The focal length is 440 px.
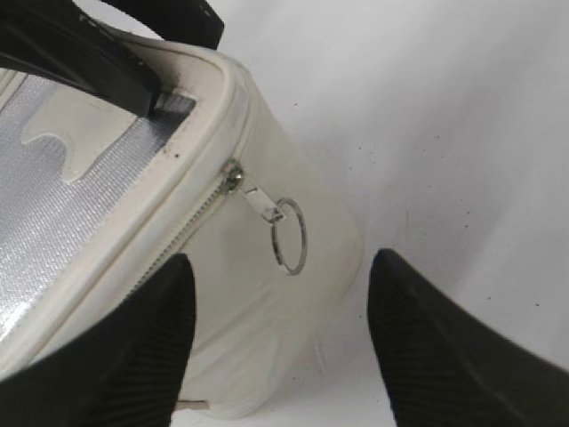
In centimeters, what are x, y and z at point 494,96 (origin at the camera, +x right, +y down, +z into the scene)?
(10.9, -5.3, 23.1)

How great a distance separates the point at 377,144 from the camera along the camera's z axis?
253 mm

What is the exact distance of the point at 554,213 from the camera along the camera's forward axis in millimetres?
193

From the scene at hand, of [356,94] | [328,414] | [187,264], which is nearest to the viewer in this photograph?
[187,264]

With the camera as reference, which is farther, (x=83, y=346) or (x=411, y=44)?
(x=411, y=44)

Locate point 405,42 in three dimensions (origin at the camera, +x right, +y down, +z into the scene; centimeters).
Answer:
(7.4, -9.7, 27.4)

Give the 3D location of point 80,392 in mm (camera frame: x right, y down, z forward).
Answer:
(-29, 28, 63)

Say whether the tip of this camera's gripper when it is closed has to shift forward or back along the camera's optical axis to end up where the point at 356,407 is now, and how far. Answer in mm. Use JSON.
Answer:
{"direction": "forward", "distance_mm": 72}

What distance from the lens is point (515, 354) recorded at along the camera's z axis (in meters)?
0.072

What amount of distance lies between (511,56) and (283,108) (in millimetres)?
141

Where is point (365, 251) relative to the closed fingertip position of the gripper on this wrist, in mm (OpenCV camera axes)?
(42, 3, 105)

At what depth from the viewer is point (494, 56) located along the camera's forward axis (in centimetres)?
24.0

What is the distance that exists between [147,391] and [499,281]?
0.526 ft

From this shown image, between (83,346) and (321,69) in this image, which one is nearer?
(83,346)

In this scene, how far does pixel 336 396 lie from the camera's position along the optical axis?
0.654ft

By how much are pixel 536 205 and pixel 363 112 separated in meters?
0.110

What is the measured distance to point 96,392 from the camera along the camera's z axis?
0.063 m

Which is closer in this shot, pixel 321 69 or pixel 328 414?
pixel 328 414

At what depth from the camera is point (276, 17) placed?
34.5 cm

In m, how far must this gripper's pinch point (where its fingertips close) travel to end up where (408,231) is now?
0.119

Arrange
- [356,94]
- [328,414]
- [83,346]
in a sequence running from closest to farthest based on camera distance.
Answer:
[83,346] → [328,414] → [356,94]

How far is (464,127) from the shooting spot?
0.231m

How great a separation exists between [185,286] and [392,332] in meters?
0.051

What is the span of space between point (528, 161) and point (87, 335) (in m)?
0.202

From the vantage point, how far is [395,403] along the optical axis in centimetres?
10.2

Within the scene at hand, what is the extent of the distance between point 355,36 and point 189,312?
0.239 m

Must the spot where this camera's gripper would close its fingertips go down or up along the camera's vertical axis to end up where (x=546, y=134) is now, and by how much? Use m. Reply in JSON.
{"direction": "up", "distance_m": 0.055}
